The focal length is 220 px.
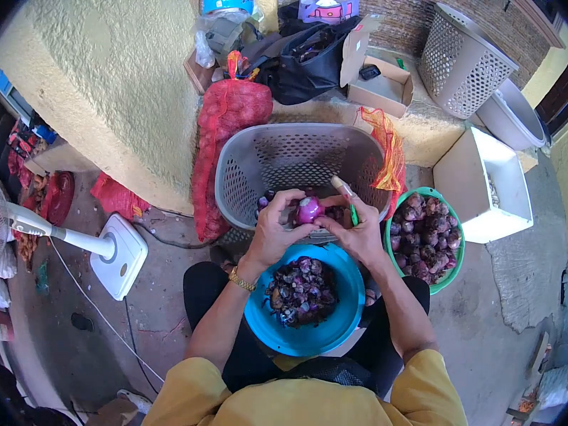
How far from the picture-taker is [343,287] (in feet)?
2.464

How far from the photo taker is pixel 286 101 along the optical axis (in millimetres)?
680

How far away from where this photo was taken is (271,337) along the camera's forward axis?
25.53 inches

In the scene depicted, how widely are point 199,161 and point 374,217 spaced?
22.94 inches

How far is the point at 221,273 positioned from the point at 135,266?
711mm

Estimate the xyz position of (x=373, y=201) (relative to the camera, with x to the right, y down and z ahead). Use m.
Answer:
(0.268, -0.035, 0.622)

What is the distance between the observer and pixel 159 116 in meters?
0.506

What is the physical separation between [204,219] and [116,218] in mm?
664

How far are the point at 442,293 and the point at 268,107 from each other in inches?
42.38

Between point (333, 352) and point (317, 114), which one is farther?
point (317, 114)

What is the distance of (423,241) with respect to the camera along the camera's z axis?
1.863 feet

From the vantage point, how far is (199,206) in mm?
737

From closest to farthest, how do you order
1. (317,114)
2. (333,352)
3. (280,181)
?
(333,352) → (317,114) → (280,181)

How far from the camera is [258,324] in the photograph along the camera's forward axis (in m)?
0.655

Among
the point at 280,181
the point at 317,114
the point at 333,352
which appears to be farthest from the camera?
the point at 280,181

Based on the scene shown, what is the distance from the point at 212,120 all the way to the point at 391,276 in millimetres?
620

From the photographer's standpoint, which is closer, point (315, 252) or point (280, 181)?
point (315, 252)

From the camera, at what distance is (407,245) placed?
0.611 m

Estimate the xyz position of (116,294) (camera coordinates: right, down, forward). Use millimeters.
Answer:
(-831, 401, 792)

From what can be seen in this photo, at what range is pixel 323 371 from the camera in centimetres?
34.3

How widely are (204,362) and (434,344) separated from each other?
407 millimetres

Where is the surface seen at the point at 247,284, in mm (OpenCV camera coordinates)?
(-60, 116, 343)
